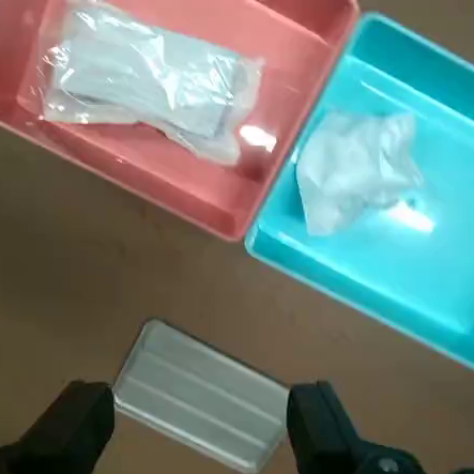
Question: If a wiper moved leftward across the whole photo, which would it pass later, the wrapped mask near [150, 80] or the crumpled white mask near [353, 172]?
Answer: the wrapped mask

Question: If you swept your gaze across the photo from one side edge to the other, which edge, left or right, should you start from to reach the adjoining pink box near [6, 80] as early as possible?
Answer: left

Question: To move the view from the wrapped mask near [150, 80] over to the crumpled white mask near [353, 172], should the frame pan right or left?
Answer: right

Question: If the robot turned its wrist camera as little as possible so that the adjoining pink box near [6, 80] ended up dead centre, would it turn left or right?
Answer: left

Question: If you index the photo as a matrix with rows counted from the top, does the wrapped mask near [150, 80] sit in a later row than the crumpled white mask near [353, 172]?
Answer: no

